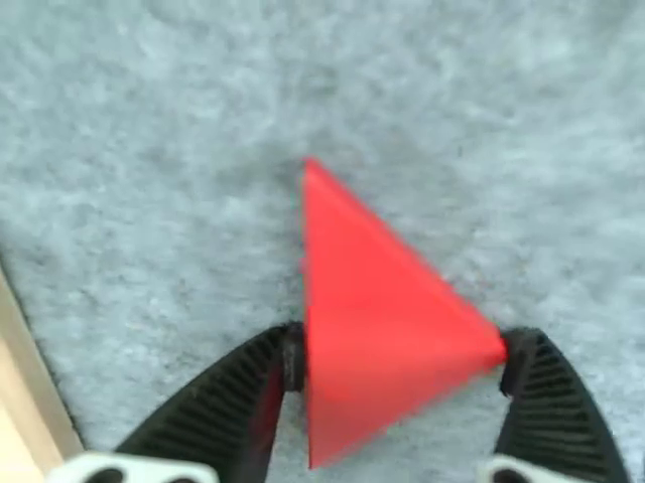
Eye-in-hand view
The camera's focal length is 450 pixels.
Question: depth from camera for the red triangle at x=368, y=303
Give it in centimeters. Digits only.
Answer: 9.8

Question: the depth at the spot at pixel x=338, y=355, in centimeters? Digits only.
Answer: 10.4

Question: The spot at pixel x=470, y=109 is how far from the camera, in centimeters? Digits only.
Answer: 8.3

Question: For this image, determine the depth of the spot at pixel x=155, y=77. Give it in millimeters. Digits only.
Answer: 82

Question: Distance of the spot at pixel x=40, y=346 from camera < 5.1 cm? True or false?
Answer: False.

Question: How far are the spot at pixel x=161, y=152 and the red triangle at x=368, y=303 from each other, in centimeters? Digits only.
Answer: 5.2

